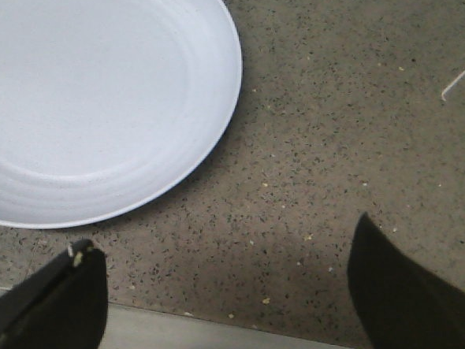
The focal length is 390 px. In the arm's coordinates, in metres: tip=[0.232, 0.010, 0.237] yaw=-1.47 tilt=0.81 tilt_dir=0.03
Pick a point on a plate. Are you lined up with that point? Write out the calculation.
Plate: at (105, 80)
Going straight down, the gripper lands at: (211, 303)
Error right in the picture ≈ -0.075 m
Error up in the picture ≈ 0.148 m
Picture right, in the arm's axes = (cos(yaw), sin(yaw)) = (cos(-1.47), sin(-1.47)) = (0.101, -0.995)
Picture up, in the arm's axes = (-sin(yaw), cos(yaw)) = (0.995, 0.101)
Move = error right × picture right + error up × picture up = -0.075 × (0.101, -0.995) + 0.148 × (0.995, 0.101) = (0.140, 0.090) m
New position = tip + move = (0.232, 0.010) + (0.140, 0.090) = (0.372, 0.100) m
Distance to move = √(0.140² + 0.090²) = 0.166 m
Lined up (within 0.02 m)? 0.166 ≥ 0.02, so no
